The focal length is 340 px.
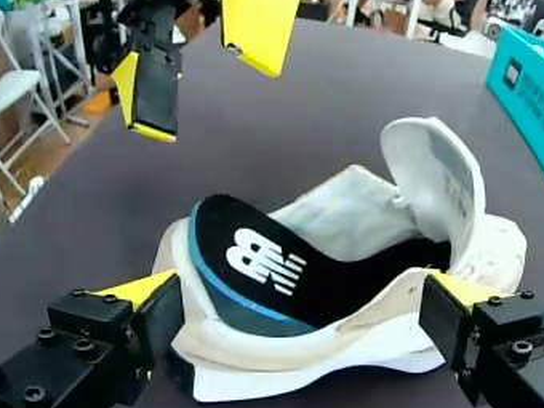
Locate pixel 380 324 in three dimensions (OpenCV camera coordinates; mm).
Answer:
(51, 60, 152)

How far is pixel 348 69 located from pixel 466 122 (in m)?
0.236

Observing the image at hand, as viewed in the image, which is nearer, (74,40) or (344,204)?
(344,204)

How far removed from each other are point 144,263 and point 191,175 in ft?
0.380

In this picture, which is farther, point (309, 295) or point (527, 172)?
point (527, 172)

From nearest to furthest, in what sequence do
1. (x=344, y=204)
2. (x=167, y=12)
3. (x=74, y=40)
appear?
(x=167, y=12)
(x=344, y=204)
(x=74, y=40)

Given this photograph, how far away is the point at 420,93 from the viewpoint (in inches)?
20.63

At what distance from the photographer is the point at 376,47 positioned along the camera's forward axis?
0.682m

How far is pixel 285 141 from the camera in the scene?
40.1cm

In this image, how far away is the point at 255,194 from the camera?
0.336 meters

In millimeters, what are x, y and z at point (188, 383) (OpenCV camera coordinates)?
(-59, 124, 204)

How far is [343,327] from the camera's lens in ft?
0.491

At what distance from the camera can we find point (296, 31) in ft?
2.357

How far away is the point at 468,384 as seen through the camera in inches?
2.87

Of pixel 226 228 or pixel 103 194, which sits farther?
pixel 103 194

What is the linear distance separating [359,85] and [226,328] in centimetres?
48.5

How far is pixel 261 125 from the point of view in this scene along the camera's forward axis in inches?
16.61

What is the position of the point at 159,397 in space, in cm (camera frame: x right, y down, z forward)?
(-7.8, 13.4, 19.4)

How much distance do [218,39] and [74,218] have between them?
0.517 meters

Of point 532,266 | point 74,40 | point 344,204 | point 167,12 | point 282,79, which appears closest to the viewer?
point 167,12

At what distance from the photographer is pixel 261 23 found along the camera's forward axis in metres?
0.098

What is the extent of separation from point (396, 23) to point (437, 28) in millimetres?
397

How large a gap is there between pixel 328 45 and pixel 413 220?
1.904 ft
